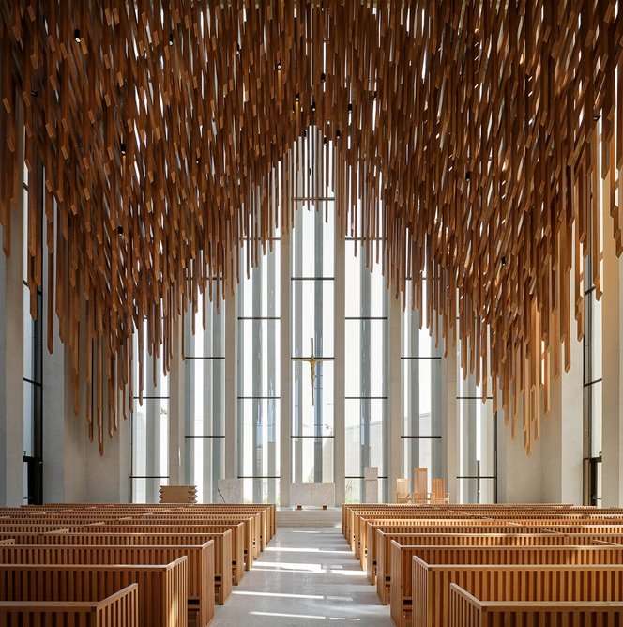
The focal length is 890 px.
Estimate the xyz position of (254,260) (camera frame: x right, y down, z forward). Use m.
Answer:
(-1.08, -1.01, 16.95)

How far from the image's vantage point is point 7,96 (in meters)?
10.5

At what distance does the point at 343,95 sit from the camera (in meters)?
14.5

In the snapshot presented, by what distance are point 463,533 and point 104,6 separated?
707cm

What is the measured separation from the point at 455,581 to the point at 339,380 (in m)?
14.8

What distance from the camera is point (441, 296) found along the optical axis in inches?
616

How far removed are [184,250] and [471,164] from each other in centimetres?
543

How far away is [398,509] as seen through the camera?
12.5m

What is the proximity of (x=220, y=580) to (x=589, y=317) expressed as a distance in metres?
10.9

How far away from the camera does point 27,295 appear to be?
1574cm

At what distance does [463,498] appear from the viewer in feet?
65.9

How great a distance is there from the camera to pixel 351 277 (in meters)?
20.9

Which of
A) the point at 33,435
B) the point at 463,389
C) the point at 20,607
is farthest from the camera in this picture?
the point at 463,389

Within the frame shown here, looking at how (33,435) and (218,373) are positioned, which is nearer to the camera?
(33,435)

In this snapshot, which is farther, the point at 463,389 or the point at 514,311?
the point at 463,389

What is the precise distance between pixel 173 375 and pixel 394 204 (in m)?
6.60

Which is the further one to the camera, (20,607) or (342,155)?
(342,155)

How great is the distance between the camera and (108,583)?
17.5 feet

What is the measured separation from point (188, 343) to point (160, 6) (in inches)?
384

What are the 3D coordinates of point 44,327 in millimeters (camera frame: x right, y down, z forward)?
(-4903, 250, 16375)

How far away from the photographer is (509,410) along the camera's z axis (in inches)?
561

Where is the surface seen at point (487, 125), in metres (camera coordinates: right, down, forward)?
(2.33, -2.49, 11.80)

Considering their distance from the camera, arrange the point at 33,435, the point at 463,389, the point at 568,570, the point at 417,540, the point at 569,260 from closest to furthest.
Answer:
the point at 568,570, the point at 417,540, the point at 569,260, the point at 33,435, the point at 463,389
